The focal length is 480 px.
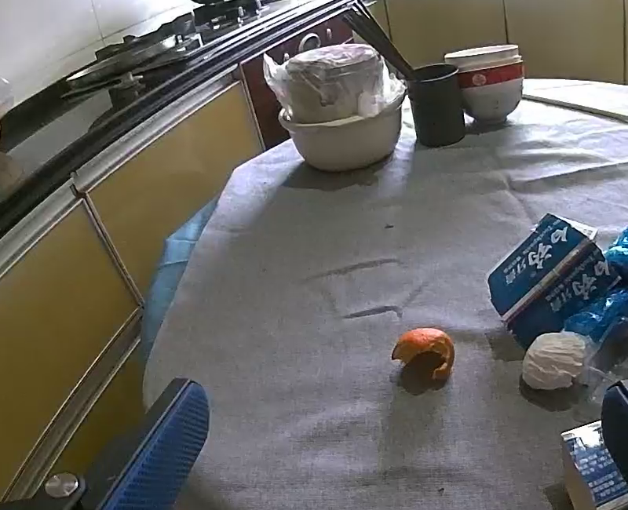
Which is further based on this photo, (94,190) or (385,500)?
(94,190)

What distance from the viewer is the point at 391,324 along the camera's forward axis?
40.3 cm

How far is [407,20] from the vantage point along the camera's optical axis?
5.161ft

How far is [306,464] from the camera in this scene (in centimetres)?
31.4

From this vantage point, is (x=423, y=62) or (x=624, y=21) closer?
(x=624, y=21)

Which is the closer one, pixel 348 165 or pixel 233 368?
pixel 233 368

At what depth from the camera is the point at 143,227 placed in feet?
2.262

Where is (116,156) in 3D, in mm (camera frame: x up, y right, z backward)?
(136, -285, -638)

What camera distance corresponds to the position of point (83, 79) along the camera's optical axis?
68.8cm

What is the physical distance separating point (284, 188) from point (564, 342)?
1.502 feet

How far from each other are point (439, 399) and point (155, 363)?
265mm

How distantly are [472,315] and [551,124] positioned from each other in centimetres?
41.2

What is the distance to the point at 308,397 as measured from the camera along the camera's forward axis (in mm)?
363

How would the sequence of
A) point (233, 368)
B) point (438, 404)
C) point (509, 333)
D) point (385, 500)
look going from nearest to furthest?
point (385, 500) → point (438, 404) → point (509, 333) → point (233, 368)

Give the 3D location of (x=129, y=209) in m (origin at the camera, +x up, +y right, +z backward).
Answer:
(0.064, -0.270, -0.663)

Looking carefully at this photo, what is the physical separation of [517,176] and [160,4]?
1319 mm

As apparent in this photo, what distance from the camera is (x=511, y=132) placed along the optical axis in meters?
0.635

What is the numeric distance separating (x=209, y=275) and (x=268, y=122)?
0.526 metres

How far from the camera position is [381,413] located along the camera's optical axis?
333 millimetres

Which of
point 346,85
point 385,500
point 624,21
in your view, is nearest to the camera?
point 385,500

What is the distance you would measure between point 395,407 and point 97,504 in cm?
28.8

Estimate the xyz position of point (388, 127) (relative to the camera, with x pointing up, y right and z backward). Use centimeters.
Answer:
(17.1, 9.7, -62.4)

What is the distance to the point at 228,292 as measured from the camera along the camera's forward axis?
0.497 meters
